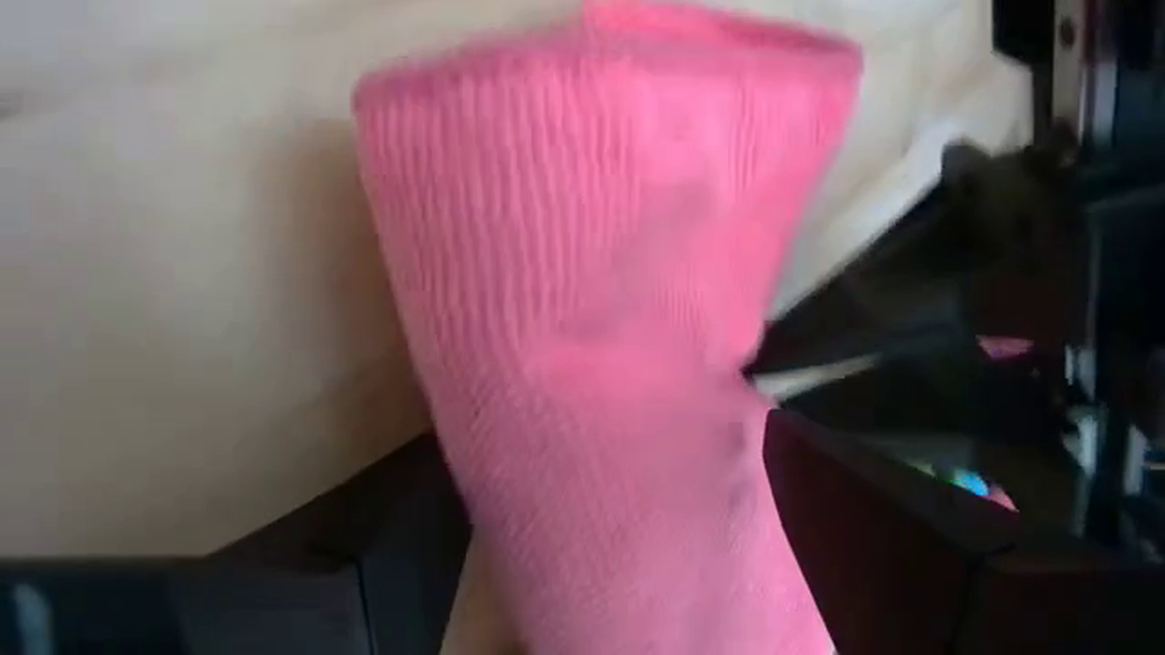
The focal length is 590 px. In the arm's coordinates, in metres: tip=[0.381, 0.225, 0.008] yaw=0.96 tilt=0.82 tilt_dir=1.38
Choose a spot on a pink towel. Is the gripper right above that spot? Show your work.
Pink towel: pixel (601, 328)
Going straight down, the gripper lands at: (635, 432)
Offset right in the image ≈ -0.019 m
Offset up in the image ≈ 0.021 m
Image right, in the arm's axes = (cos(yaw), sin(yaw)) = (cos(0.96), sin(0.96)) = (0.574, 0.819)
Image up, in the arm's axes = (-sin(yaw), cos(yaw)) = (-0.819, 0.574)
Move = offset right × image right + offset up × image up = -0.019 × (0.574, 0.819) + 0.021 × (-0.819, 0.574) = (-0.028, -0.004) m
New position = tip + move = (0.381, 0.225) + (-0.028, -0.004) = (0.353, 0.221) m
Distance to move = √((-0.028)² + (-0.004)²) = 0.028 m
Lined up (within 0.02 m)? 0.028 ≥ 0.02, so no
